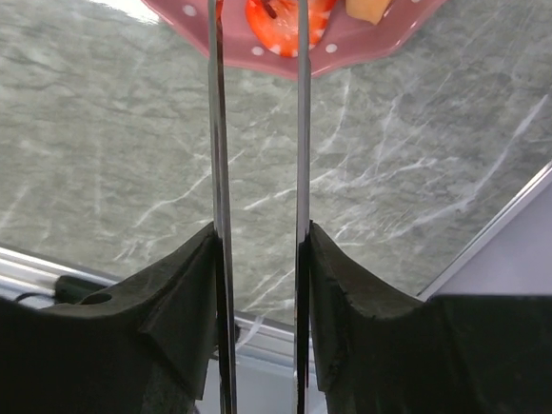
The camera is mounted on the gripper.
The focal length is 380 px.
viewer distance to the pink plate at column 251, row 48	0.221 meters
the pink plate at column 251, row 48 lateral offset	0.010 meters left
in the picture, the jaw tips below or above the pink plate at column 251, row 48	below
